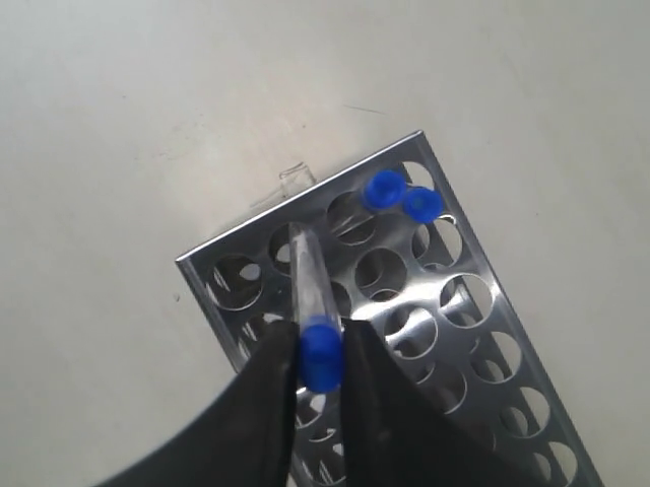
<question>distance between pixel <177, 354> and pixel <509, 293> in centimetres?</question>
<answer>Straight-line distance, pixel <177, 354> to pixel <509, 293>: 19.0 cm.</answer>
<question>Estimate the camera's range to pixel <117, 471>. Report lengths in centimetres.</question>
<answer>The distance between the camera and pixel <117, 471> comes out to 26.1 cm.</answer>
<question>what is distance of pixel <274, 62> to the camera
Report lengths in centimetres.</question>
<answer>In camera coordinates, pixel <274, 62> has a depth of 27.4 cm.</answer>
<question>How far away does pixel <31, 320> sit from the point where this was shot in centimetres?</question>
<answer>From the look of it, pixel <31, 320> is 25.5 cm from the camera.</answer>
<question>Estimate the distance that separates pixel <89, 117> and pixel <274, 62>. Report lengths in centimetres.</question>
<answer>As the crow flies, pixel <89, 117> to pixel <274, 62> is 10.0 cm.</answer>
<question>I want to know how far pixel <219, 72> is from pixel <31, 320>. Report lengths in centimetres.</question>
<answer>The real-world distance between pixel <219, 72> and pixel <31, 320> is approximately 15.9 cm.</answer>
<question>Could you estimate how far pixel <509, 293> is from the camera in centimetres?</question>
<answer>The z-distance from the camera to pixel <509, 293> is 29.4 cm.</answer>
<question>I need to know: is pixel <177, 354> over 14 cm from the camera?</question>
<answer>yes</answer>
